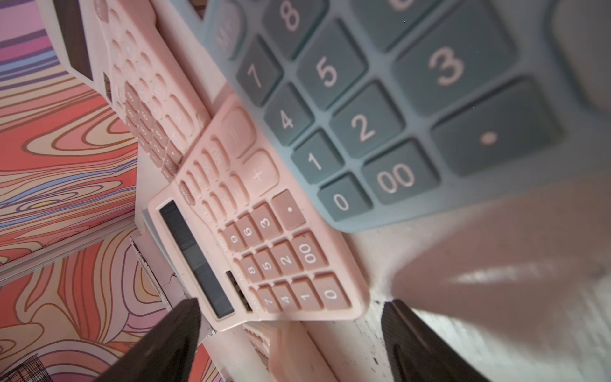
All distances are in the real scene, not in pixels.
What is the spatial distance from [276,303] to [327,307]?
1.56 inches

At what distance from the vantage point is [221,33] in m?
0.077

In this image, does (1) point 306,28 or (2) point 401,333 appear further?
(2) point 401,333

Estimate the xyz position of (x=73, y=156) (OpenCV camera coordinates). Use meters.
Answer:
(-0.324, -0.047, 0.312)

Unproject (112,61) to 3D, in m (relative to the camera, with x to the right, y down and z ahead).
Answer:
(-0.142, -0.093, 0.165)

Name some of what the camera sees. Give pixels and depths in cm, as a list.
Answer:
- pink calculator [257,237]: 12.5 cm

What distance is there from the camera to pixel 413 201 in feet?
0.214

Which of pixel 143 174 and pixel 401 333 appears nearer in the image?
pixel 401 333

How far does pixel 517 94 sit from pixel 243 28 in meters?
0.074

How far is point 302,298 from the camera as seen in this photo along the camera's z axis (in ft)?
0.389

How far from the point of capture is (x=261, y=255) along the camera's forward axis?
129mm

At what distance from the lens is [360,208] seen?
3.11 inches

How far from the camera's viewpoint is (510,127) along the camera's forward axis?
44 millimetres

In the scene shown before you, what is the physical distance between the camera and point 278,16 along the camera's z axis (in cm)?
6.1

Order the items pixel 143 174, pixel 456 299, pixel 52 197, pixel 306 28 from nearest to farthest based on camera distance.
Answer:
pixel 306 28 → pixel 456 299 → pixel 143 174 → pixel 52 197

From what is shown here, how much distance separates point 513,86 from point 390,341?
9.6 cm

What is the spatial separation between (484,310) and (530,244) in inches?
1.15

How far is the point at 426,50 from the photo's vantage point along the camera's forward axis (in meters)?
0.046
